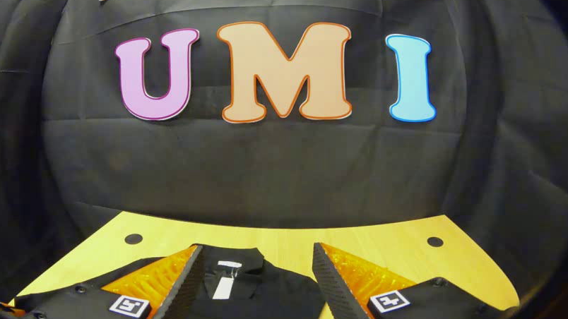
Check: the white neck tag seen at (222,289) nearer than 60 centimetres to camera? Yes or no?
Yes
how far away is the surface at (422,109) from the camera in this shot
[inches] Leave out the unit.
23.3
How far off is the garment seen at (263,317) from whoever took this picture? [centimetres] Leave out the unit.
30.4
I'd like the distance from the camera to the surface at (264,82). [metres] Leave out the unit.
0.567
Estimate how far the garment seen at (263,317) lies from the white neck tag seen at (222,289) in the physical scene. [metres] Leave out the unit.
0.114
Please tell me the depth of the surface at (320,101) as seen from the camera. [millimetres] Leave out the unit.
587
